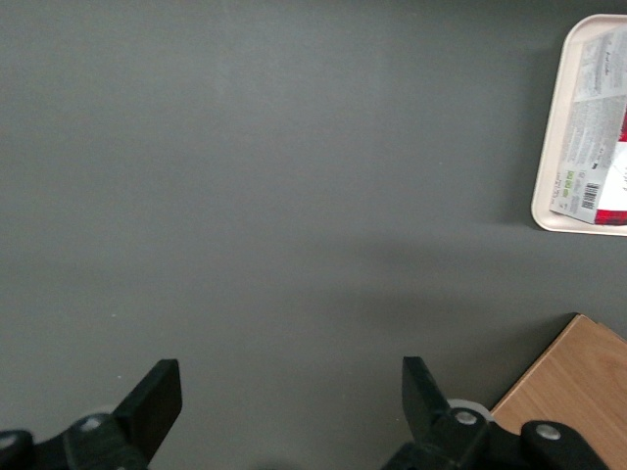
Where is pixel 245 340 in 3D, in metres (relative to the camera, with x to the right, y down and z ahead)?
(-0.112, 0.159, 0.601)

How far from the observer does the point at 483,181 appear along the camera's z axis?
20.16 inches

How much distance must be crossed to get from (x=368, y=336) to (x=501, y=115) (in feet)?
1.183

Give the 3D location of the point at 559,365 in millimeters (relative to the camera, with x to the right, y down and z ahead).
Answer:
(339, 175, 525)

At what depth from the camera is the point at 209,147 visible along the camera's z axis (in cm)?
52.5

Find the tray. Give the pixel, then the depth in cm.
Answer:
(549,147), 49.3 cm

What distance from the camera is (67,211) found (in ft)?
1.855

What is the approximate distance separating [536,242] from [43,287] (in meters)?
0.750

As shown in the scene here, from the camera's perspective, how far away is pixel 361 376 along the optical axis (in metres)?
0.603

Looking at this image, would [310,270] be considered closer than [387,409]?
Yes

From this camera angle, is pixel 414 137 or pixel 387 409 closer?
pixel 414 137

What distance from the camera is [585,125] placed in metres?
0.458

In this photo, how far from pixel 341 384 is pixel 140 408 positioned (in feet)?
1.755

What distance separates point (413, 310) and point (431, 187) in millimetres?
185

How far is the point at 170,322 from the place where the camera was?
0.602 metres

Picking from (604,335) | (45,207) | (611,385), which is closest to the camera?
(611,385)

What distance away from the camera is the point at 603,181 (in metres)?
0.416

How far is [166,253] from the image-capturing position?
0.572 meters
